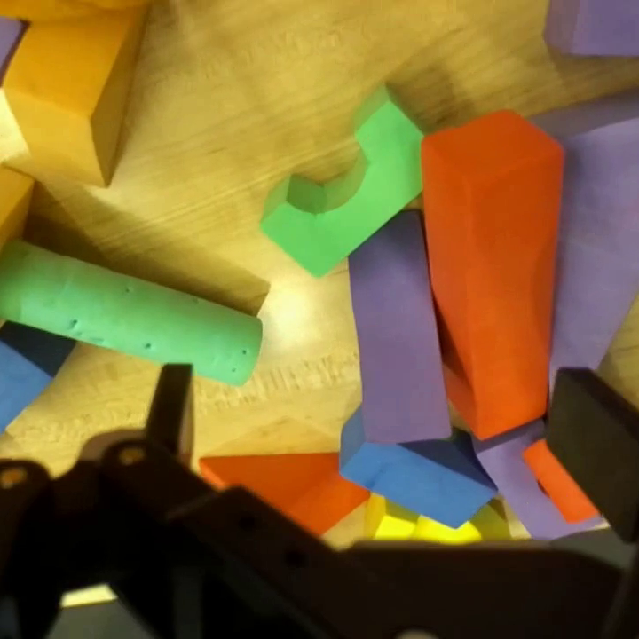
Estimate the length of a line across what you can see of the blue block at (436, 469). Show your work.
Physical span ≈ 8.3 cm
Opposite edges: (343, 430), (495, 495)
Span in the image = √((495 − 343)² + (495 − 430)²) = 165 px
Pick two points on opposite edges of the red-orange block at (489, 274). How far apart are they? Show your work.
Physical span ≈ 4.7 cm
Opposite edges: (431, 277), (553, 272)
Span in the image = √((553 − 431)² + (277 − 272)²) = 122 px
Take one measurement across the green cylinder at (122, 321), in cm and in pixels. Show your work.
Physical span ≈ 3.6 cm
Opposite edges: (114, 350), (135, 277)
Span in the image = √((135 − 114)² + (350 − 277)²) = 76 px
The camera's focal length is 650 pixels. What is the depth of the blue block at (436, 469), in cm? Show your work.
Distance from the camera = focal length × physical span ÷ span in the image = 650 × 8.3 ÷ 165 = 32.7 cm
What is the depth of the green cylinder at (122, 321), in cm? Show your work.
Distance from the camera = focal length × physical span ÷ span in the image = 650 × 3.6 ÷ 76 = 30.8 cm
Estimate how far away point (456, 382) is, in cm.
30.7
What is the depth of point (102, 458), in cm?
11.3
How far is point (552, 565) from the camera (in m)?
0.09
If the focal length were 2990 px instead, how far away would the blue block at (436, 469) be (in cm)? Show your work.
Distance from the camera = focal length × physical span ÷ span in the image = 2990 × 8.3 ÷ 165 = 150.4 cm
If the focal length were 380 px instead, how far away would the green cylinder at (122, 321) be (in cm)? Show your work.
Distance from the camera = focal length × physical span ÷ span in the image = 380 × 3.6 ÷ 76 = 18.0 cm
